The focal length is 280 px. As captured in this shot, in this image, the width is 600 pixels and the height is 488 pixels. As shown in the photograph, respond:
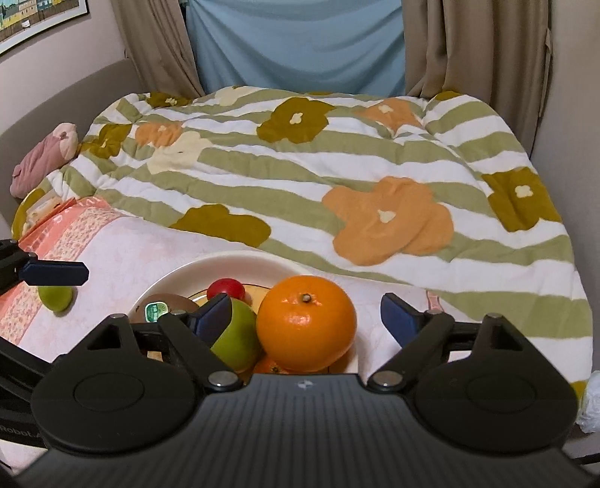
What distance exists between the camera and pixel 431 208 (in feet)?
1.737

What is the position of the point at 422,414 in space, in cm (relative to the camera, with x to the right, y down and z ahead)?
(2.3, 3.6, 4.3)

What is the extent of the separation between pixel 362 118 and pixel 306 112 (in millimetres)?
188

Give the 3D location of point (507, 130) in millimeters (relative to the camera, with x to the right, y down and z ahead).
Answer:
(620, -309, 647)

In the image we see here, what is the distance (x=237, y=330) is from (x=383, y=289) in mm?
144

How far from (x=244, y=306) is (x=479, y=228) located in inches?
19.59

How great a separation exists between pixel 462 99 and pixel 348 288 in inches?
33.72

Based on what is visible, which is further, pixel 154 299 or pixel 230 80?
pixel 230 80

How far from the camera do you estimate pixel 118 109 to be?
1058 mm

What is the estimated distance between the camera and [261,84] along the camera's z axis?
1.354 meters

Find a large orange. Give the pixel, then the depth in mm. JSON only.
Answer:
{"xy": [306, 322], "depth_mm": 144}

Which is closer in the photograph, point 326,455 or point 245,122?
point 326,455

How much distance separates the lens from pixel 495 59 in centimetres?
73.2

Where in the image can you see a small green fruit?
[55,298]

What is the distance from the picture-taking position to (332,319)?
0.483 feet

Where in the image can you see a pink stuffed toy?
(41,161)

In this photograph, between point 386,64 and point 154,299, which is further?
point 386,64

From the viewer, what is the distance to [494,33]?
65.5cm

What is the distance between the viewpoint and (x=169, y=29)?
1.058 metres

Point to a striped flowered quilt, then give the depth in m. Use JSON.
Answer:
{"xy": [337, 180], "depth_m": 0.651}

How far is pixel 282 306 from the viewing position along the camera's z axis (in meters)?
0.151
